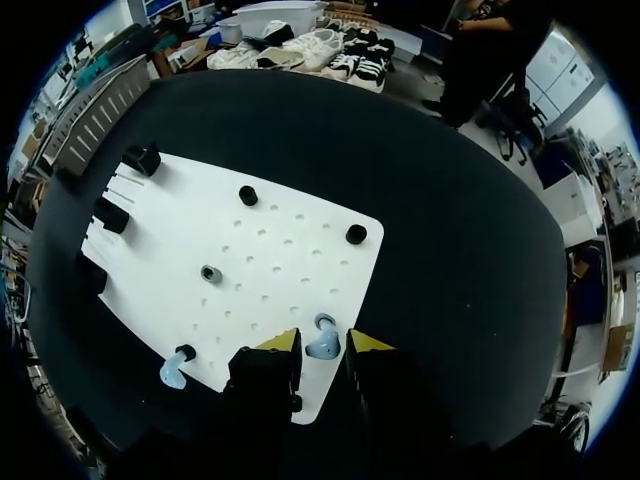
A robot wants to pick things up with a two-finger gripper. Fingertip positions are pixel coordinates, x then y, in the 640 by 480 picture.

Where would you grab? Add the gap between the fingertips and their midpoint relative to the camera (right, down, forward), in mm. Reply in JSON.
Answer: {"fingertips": [[286, 327], [351, 332]], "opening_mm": 39, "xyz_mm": [-3, 48, 120]}

